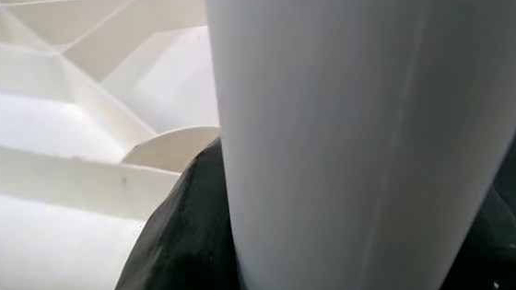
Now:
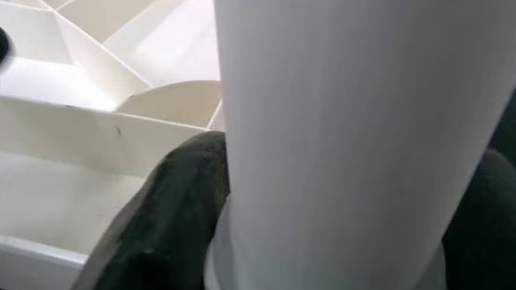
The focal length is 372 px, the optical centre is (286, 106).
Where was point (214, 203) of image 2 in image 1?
on the gripper
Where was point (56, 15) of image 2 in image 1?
[61, 58]
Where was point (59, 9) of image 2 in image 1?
[64, 52]
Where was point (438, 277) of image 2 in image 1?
out of view
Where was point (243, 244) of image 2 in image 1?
out of view
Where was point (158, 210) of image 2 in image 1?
on the gripper
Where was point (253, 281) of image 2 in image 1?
out of view
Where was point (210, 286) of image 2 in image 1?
out of view
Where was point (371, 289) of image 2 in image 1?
out of view
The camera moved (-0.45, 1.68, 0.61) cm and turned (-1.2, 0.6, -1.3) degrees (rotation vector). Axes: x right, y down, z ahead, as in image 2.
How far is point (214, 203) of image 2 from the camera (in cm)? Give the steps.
Same point in image 1: it moves with the camera, so can't triangulate
Depth ≈ 6.7 cm
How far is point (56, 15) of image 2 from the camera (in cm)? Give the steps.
Same point in image 1: (61, 58)
Lens distortion: small
Without the rotation = (61, 58) rotated by (1.2, -0.6, 1.3) degrees = (56, 45)
Shift in y = 45 − 15 = 30 px
Pixels from centre = 45 − 106 = -61 px
Depth = (focal length × move down − pixels from centre × move ahead) / shift = (372 × 1.68 − (-61) × 0.61) / 30 = (624.96 − (-37.21)) / 30 = 662.17 / 30 = 22.1 cm
